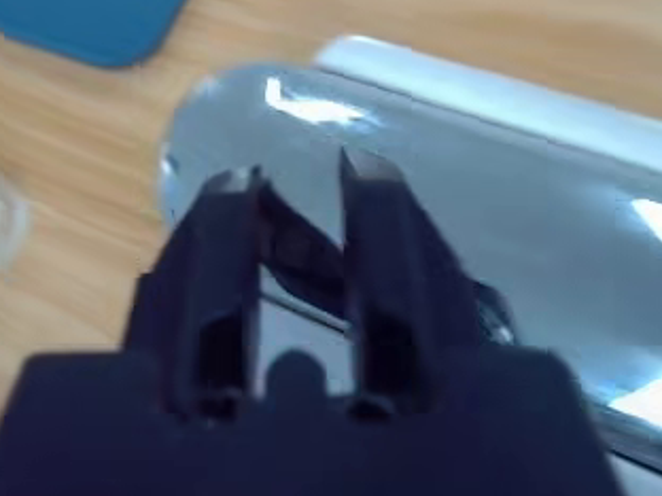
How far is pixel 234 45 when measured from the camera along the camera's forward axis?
382 millimetres

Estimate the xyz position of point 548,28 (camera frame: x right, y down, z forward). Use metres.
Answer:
(0.125, -0.127, 0.363)

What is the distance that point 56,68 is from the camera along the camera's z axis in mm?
391

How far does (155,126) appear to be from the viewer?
1.228ft

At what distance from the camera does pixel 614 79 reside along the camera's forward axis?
0.352 meters

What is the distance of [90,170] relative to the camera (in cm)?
37.2

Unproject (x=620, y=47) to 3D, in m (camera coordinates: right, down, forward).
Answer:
(0.162, -0.113, 0.356)

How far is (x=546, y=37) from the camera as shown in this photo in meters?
0.362

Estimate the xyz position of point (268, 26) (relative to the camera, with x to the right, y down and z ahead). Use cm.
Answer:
(-3.9, -13.8, 38.2)

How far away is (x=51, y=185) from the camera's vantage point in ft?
1.220

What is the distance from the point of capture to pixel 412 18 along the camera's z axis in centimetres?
37.3

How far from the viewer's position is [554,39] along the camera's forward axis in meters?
0.361
